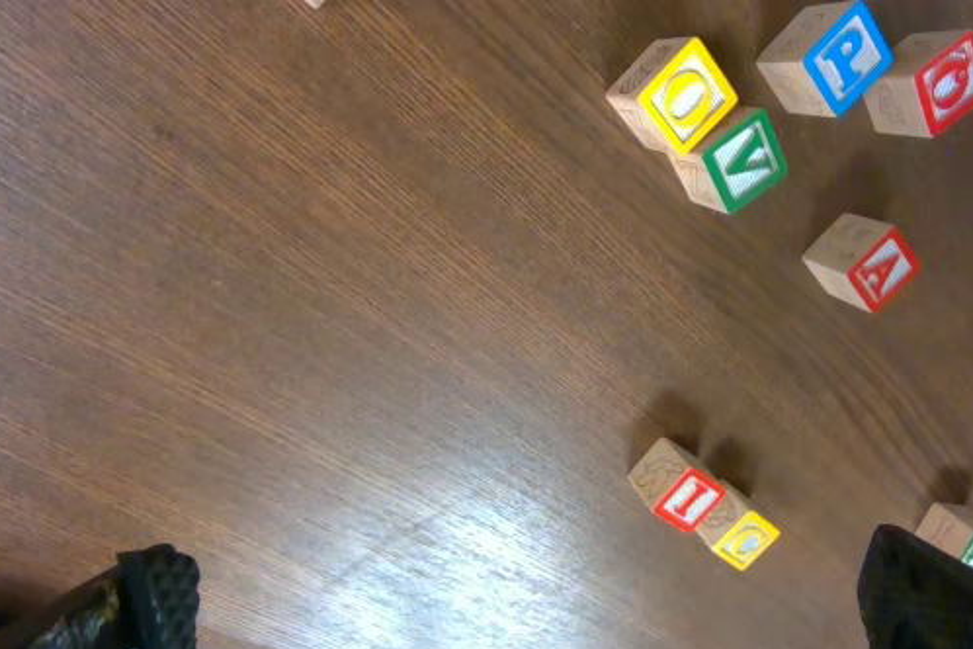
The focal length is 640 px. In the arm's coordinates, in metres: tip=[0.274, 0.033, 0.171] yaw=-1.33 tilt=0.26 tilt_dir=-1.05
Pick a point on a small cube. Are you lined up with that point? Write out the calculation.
Small cube: pixel (731, 169)
Where the gripper would land: (397, 269)
Error right in the picture: about 0.128 m
Error up in the picture: about 0.042 m
Picture right, in the arm's axes = (cos(yaw), sin(yaw)) = (cos(-1.33), sin(-1.33)) = (0.238, -0.971)
Picture up, in the arm's axes = (-sin(yaw), cos(yaw)) = (0.971, 0.238)
Move = error right * picture right + error up * picture up = 0.128 * (0.238, -0.971) + 0.042 * (0.971, 0.238) = (0.071, -0.114) m
Target = tip + move = (0.274, 0.033) + (0.071, -0.114) = (0.345, -0.081) m
Distance to move = sqrt(0.071^2 + (-0.114)^2) = 0.134 m
Lined up (within 0.02 m)? 0.134 >= 0.02, so no
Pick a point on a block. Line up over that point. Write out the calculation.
Block: pixel (862, 262)
Where the gripper would land: (397, 269)
Error right in the picture: about 0.200 m
Error up in the picture: about 0.001 m
Picture right, in the arm's axes = (cos(yaw), sin(yaw)) = (cos(-1.33), sin(-1.33)) = (0.238, -0.971)
Picture up, in the arm's axes = (-sin(yaw), cos(yaw)) = (0.971, 0.238)
Move = error right * picture right + error up * picture up = 0.200 * (0.238, -0.971) + 0.001 * (0.971, 0.238) = (0.049, -0.194) m
Target = tip + move = (0.274, 0.033) + (0.049, -0.194) = (0.323, -0.161) m
Distance to move = sqrt(0.049^2 + (-0.194)^2) = 0.200 m
Lined up before moving (within 0.02 m)? 0.200 >= 0.02, so no
